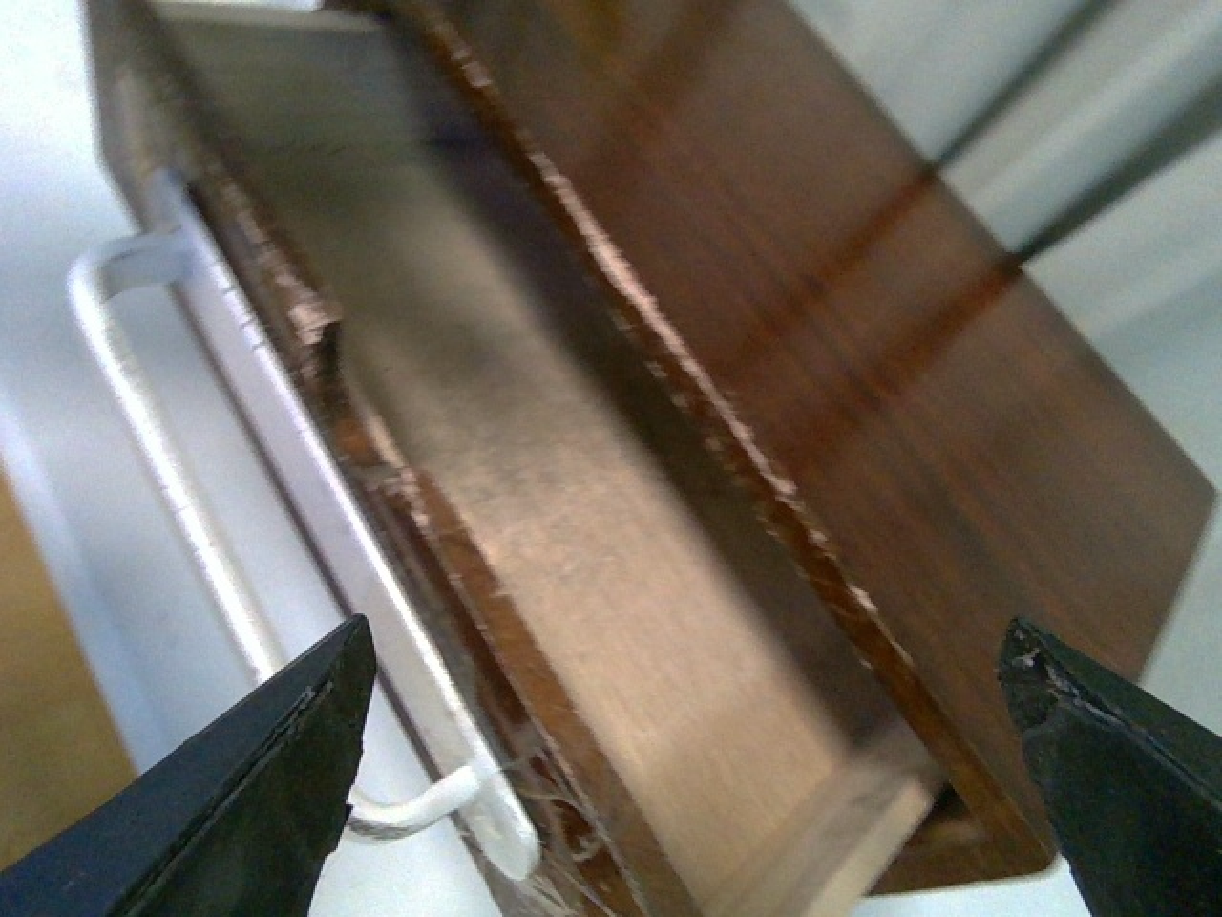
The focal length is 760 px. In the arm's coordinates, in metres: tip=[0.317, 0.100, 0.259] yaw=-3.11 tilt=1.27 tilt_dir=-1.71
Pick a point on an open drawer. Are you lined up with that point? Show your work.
Open drawer: at (556, 554)
Where the gripper would land if it went straight down: (435, 814)
Gap right in the picture: about 0.036 m
Gap up in the picture: about 0.096 m
Picture right, in the arm's axes = (cos(yaw), sin(yaw)) = (cos(-3.11), sin(-3.11)) = (-1.000, -0.032)
Picture up, in the arm's axes = (-sin(yaw), cos(yaw)) = (0.032, -1.000)
Move = gap right * picture right + gap up * picture up = 0.036 * (-1.000, -0.032) + 0.096 * (0.032, -1.000) = (-0.033, -0.097) m
New position = tip + move = (0.317, 0.100) + (-0.033, -0.097) = (0.284, 0.003) m
Length of the move = sqrt((-0.033)^2 + (-0.097)^2) = 0.102 m
Lined up (within 0.02 m)? 0.102 >= 0.02, so no
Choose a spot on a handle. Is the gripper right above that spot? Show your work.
Handle: at (174, 497)
Where the gripper would land if it went straight down: (435, 814)
Gap right in the picture: about -0.073 m
Gap up in the picture: about 0.058 m
Picture right, in the arm's axes = (cos(yaw), sin(yaw)) = (cos(-3.11), sin(-3.11)) = (-1.000, -0.032)
Picture up, in the arm's axes = (-sin(yaw), cos(yaw)) = (0.032, -1.000)
Move = gap right * picture right + gap up * picture up = -0.073 * (-1.000, -0.032) + 0.058 * (0.032, -1.000) = (0.075, -0.056) m
New position = tip + move = (0.317, 0.100) + (0.075, -0.056) = (0.392, 0.044) m
Length of the move = sqrt(0.075^2 + (-0.056)^2) = 0.094 m
Lined up (within 0.02 m)? 0.094 >= 0.02, so no
